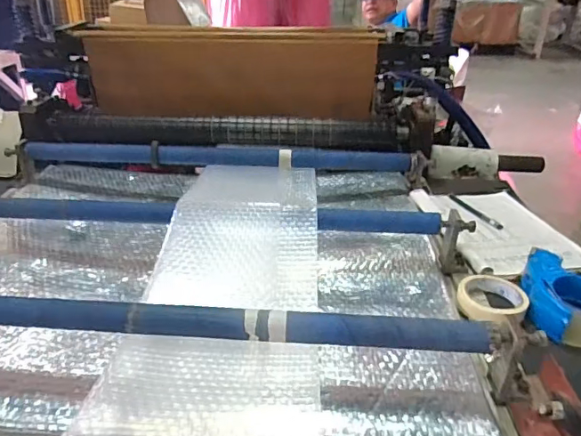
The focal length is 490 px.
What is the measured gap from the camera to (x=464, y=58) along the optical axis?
258.3 centimetres

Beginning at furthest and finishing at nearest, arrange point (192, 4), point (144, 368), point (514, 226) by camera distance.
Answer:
point (192, 4) > point (514, 226) > point (144, 368)

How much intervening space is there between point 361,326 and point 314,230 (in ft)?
0.707

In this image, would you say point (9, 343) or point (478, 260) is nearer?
point (9, 343)

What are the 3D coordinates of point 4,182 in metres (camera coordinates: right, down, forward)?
(-0.617, -0.076, 1.039)

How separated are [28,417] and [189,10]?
91.70 inches

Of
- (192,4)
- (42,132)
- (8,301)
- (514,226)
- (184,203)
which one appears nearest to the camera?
(8,301)

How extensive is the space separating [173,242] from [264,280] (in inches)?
6.10

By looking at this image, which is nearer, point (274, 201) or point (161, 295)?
point (161, 295)

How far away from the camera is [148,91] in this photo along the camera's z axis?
1483 mm

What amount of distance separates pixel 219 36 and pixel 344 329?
1.097 metres

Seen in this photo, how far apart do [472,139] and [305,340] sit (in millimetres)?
873

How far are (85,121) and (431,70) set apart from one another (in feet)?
2.752

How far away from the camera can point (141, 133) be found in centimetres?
119.4

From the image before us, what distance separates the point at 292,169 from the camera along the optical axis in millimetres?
1031

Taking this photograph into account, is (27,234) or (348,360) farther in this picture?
(27,234)

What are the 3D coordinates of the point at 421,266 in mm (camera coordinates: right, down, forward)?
(211, 79, 814)

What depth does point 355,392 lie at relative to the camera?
587 mm

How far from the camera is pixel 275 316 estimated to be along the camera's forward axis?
564 mm

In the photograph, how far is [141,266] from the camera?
0.828 metres

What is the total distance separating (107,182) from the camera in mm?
1106

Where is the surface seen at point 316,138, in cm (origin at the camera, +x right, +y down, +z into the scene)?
(5.9, -18.5, 115.3)

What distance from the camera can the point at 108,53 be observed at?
4.634 ft
